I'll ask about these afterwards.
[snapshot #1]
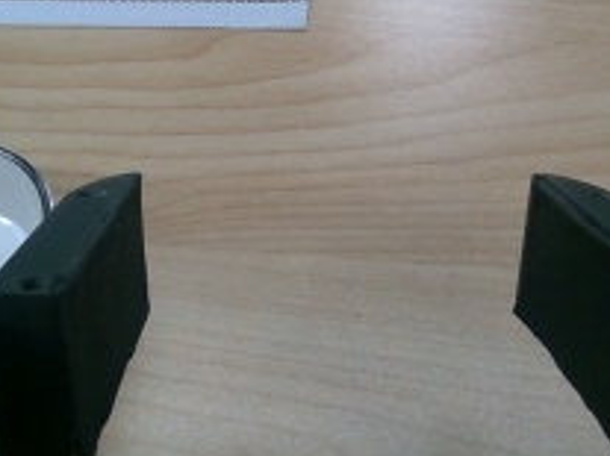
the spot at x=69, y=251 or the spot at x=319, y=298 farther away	the spot at x=319, y=298
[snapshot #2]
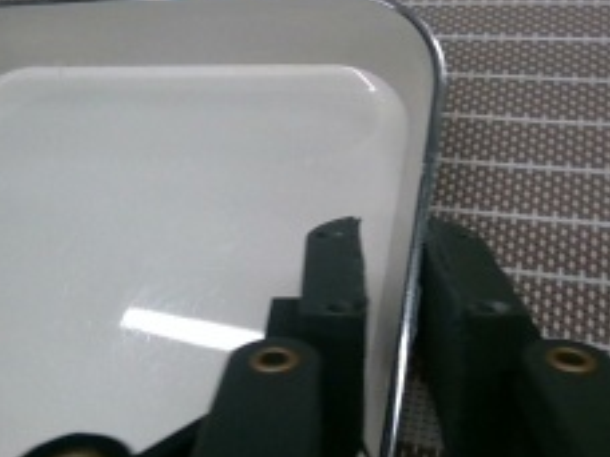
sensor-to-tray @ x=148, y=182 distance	13.4 centimeters
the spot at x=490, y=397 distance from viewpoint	6.8 centimeters
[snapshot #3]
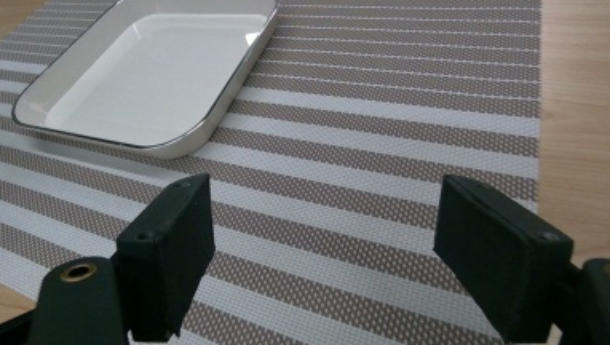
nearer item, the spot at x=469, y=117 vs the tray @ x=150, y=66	the spot at x=469, y=117
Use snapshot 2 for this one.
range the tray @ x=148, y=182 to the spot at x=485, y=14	9.3 centimeters
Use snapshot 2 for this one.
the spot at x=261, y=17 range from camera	13.2 centimeters
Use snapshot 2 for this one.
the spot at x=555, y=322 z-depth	10.4 centimeters
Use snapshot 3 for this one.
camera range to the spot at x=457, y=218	8.8 centimeters
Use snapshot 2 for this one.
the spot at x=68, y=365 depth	10.9 centimeters
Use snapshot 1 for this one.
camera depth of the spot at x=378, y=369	14.3 centimeters
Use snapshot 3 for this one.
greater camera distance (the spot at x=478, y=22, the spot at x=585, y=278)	the spot at x=478, y=22
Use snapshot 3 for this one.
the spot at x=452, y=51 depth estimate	19.9 centimeters
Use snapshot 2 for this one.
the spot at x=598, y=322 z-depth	10.2 centimeters
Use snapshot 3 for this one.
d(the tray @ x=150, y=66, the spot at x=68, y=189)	10.6 centimeters
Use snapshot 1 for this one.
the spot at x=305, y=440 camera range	13.5 centimeters
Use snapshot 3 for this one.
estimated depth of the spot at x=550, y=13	20.2 centimeters
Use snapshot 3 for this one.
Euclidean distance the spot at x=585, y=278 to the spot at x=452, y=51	16.6 centimeters
